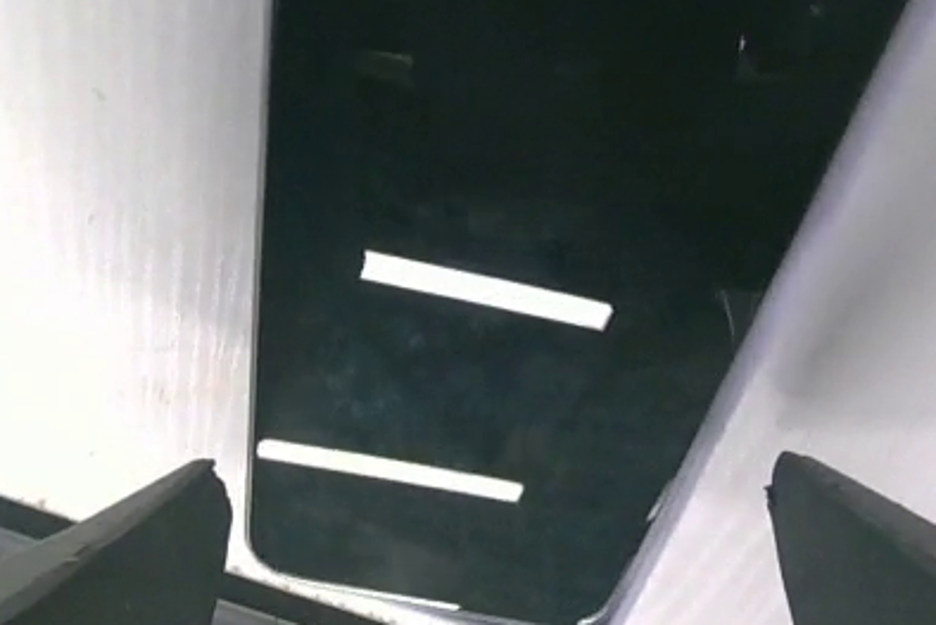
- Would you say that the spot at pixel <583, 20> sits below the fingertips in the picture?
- no
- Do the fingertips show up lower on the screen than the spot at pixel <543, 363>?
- yes
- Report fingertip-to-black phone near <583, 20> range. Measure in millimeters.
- ~70 mm
